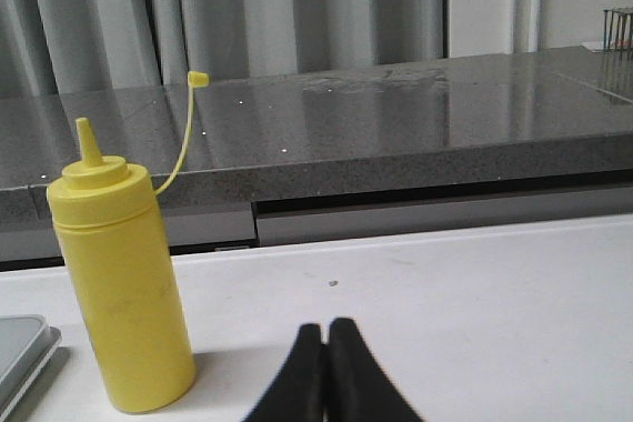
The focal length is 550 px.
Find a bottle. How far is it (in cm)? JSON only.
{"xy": [109, 228], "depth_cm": 33.1}
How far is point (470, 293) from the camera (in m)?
0.49
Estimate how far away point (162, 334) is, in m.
0.38
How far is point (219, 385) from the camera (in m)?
0.41
